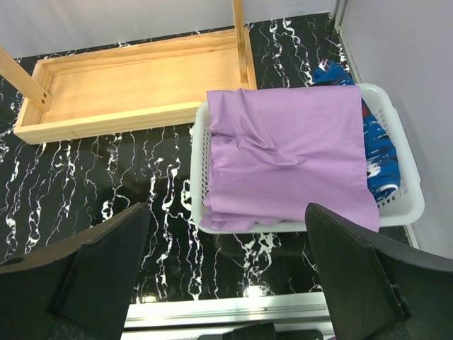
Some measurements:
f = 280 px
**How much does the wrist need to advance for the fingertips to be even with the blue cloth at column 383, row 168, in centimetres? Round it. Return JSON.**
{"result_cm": 20}

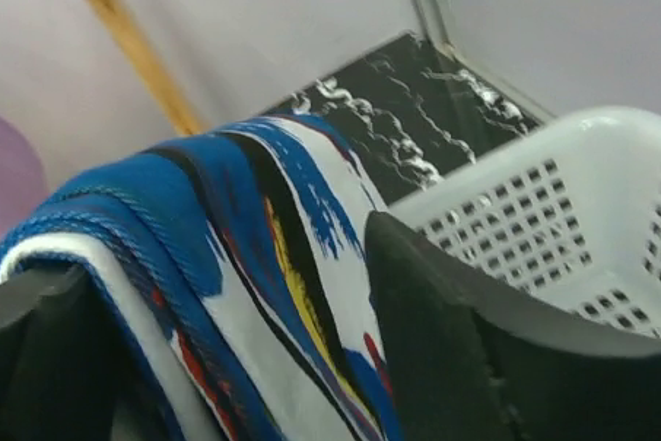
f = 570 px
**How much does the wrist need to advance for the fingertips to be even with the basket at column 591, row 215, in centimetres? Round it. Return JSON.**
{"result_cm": 11}

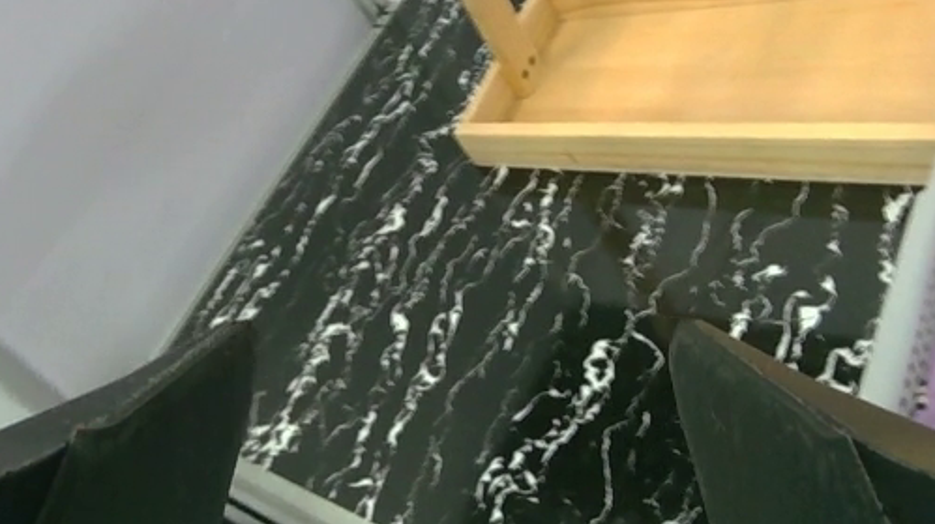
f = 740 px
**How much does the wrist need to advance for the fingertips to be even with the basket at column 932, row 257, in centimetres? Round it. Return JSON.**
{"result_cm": 17}

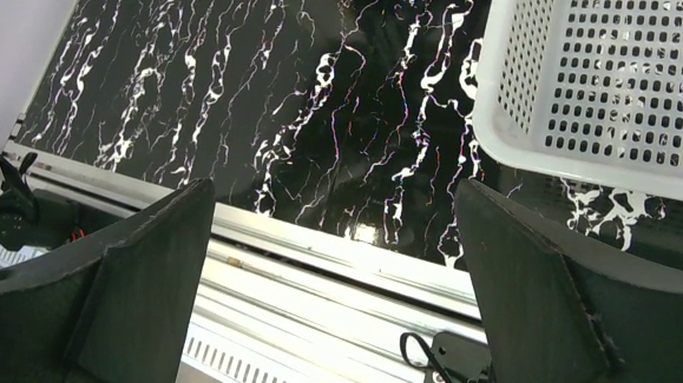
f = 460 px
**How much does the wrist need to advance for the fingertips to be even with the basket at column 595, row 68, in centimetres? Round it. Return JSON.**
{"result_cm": 23}

